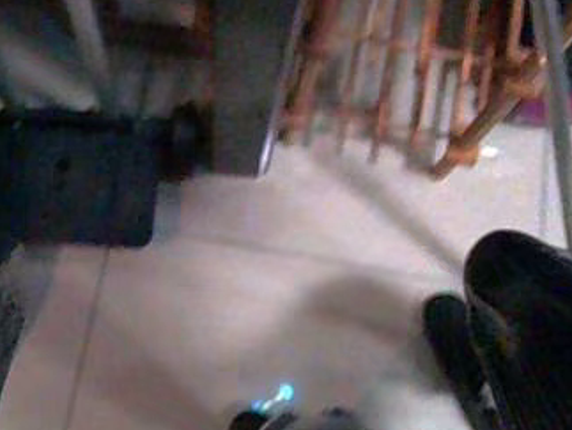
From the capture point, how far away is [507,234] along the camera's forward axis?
0.107m

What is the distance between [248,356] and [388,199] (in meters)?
0.256

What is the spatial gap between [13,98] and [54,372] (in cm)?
33.0

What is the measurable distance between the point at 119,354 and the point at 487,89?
0.506 meters

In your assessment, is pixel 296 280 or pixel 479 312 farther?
pixel 296 280

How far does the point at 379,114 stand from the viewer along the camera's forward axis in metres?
0.921

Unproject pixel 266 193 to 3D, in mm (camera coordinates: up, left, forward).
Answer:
(27, 26, 893)

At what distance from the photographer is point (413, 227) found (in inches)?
35.18

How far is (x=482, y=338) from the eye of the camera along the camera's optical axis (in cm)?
10.4

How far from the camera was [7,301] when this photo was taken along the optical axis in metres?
0.088

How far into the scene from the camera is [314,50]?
0.717 meters

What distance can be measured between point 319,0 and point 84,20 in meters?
0.221

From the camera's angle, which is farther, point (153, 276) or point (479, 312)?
point (153, 276)

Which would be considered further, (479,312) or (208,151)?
(208,151)

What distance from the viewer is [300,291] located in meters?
0.863

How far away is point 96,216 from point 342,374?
0.342 metres

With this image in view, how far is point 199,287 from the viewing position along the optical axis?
85.6cm

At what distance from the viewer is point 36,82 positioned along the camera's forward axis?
0.954 meters

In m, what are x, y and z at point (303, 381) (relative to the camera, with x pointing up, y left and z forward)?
(-0.189, -0.018, 0.833)

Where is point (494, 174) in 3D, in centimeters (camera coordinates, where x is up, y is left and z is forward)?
(5.1, -25.2, 92.0)

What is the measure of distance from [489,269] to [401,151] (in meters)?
0.830
